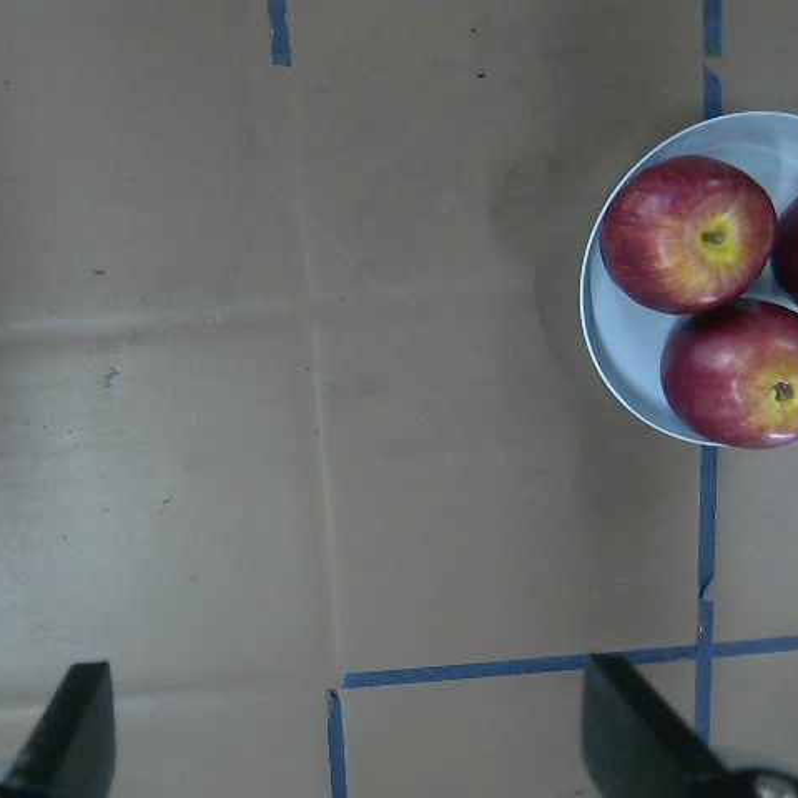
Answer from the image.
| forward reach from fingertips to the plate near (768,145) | 28.5 centimetres |
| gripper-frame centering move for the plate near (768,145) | 25.3 centimetres right, 16.7 centimetres up |
